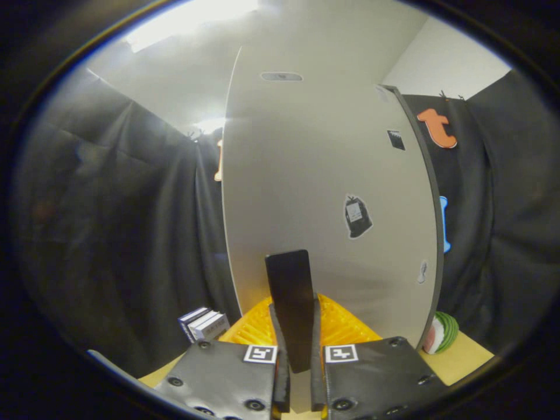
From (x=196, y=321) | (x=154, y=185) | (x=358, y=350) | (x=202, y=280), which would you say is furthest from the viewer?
(x=202, y=280)

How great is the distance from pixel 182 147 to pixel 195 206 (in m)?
0.427

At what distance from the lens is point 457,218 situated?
0.574m

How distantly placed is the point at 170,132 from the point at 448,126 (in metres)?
1.473

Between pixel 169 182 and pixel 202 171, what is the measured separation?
0.257m

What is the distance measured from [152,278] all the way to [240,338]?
2.697 feet

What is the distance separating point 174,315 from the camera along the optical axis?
64.1 centimetres

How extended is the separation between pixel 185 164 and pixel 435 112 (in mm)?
1432

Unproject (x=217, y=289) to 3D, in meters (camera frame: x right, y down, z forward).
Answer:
(-0.359, 0.489, 0.932)

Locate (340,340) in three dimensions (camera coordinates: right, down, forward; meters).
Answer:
(0.029, 0.078, 0.073)

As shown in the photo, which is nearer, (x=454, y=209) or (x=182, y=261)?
(x=454, y=209)

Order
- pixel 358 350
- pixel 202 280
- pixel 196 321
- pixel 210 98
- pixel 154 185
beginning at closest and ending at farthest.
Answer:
pixel 358 350, pixel 196 321, pixel 154 185, pixel 202 280, pixel 210 98

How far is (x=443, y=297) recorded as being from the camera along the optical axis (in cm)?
57.4

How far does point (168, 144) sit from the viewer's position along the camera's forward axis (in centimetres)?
86.7

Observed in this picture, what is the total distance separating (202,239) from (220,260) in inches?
6.72

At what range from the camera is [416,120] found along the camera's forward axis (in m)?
0.665

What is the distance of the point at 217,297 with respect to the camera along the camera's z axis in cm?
92.0

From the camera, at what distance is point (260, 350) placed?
0.063 m

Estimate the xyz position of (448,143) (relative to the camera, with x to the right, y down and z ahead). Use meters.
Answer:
(0.779, -0.382, 0.584)

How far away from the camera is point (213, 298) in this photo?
922 millimetres

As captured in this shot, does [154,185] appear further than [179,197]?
No

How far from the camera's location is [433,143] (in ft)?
2.062

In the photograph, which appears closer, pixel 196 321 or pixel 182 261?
pixel 196 321
